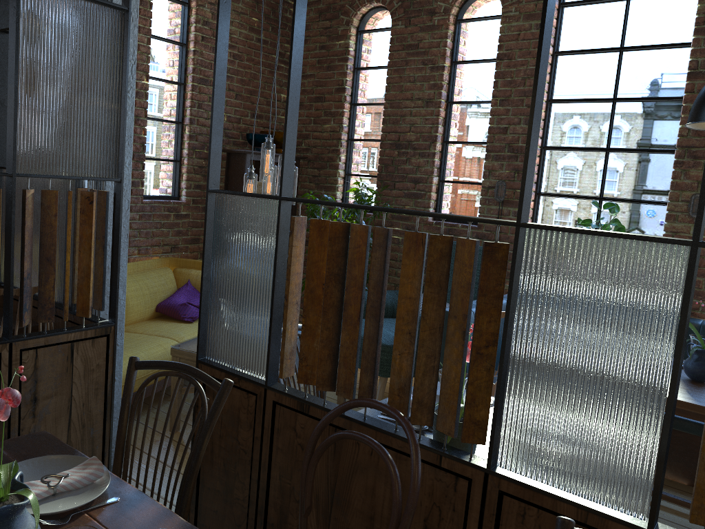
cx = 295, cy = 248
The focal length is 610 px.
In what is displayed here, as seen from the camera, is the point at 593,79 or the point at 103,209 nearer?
the point at 103,209

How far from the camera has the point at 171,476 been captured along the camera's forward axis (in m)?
1.72

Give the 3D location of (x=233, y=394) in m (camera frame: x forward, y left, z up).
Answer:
(2.03, 0.21, -0.49)

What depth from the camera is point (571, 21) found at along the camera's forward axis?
4371mm

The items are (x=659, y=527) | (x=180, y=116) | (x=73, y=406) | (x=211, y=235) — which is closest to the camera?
(x=659, y=527)

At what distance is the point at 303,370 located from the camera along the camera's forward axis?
71.8 inches

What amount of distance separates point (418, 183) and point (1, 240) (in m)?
3.11

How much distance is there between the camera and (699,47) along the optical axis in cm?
365

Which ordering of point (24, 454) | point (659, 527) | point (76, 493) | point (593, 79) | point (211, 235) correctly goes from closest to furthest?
1. point (659, 527)
2. point (76, 493)
3. point (24, 454)
4. point (211, 235)
5. point (593, 79)

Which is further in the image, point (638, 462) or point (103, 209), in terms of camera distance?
point (103, 209)

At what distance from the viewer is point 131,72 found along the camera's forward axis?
2.71 meters

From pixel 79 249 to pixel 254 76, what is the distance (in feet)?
11.2

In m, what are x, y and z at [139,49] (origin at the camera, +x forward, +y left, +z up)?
(4.46, 1.15, 1.47)

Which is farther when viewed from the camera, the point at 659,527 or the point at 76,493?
the point at 76,493

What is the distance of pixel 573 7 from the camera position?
436cm

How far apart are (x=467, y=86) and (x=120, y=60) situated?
3.15 m

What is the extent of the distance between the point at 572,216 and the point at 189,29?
3.28 meters

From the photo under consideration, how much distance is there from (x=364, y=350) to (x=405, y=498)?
0.40 m

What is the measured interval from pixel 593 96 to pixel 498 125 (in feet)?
2.17

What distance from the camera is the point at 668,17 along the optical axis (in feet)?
13.1

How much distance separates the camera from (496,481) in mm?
1448

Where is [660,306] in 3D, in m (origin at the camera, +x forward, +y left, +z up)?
(1.24, -0.75, -0.12)

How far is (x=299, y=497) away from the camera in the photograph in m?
1.86
